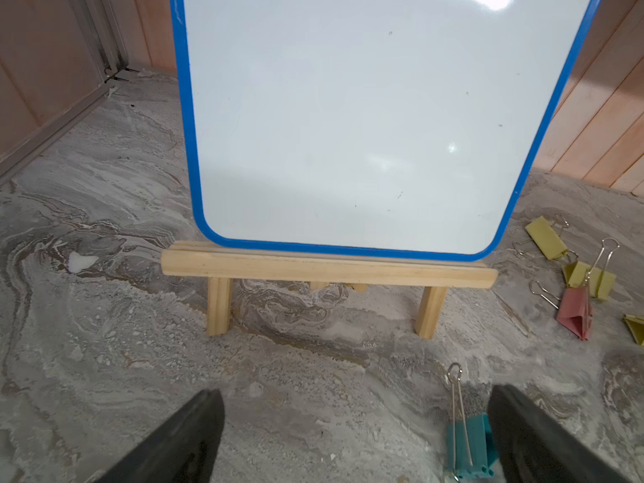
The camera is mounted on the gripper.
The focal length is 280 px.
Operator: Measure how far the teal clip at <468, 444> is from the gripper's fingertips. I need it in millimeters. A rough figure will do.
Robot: 141
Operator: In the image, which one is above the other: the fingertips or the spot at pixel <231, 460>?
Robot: The fingertips
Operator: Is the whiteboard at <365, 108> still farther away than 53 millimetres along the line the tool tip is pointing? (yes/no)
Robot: Yes
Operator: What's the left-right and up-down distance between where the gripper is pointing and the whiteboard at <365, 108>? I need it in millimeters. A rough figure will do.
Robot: 5 to the right and 76 up
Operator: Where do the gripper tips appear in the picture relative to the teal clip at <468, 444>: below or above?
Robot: Above
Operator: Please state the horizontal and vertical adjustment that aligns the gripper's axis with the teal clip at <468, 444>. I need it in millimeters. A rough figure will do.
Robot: 74 to the right and 111 down
